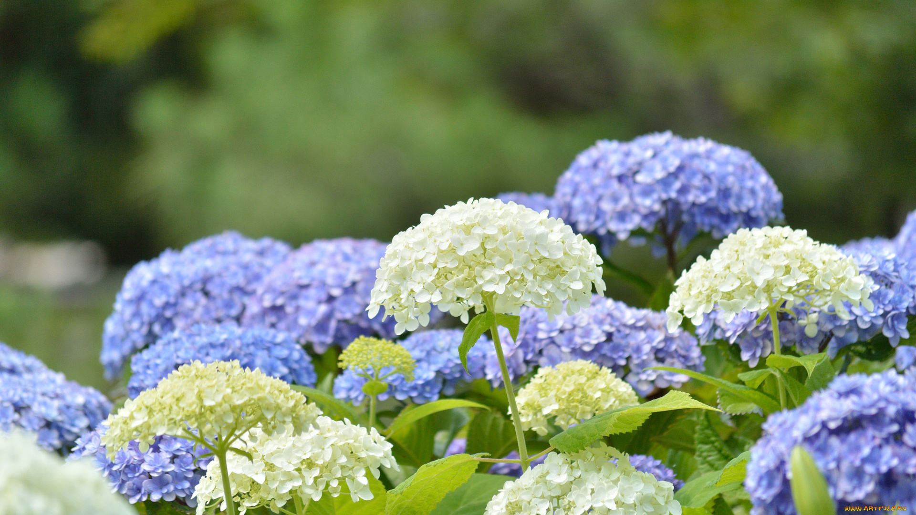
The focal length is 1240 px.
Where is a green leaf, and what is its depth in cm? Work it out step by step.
Location: (622, 420)
Edge pixels: (550, 444), (715, 409)
Apparent size = √((715 - 550)² + (444 - 409)²) = 169 px
Physical size ≈ 10.1 cm
Depth = focal length × physical size / apparent size = 1240 × 10.1 / 169 = 74.1 cm
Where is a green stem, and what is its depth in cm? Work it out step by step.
Location: (510, 393)
Edge pixels: (488, 302), (526, 468)
Apparent size = √((526 - 488)² + (468 - 302)²) = 170 px
Physical size ≈ 10.3 cm
Depth = focal length × physical size / apparent size = 1240 × 10.3 / 170 = 75.1 cm
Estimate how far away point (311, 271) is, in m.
1.084
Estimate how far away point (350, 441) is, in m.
0.726
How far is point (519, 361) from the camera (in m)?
0.946
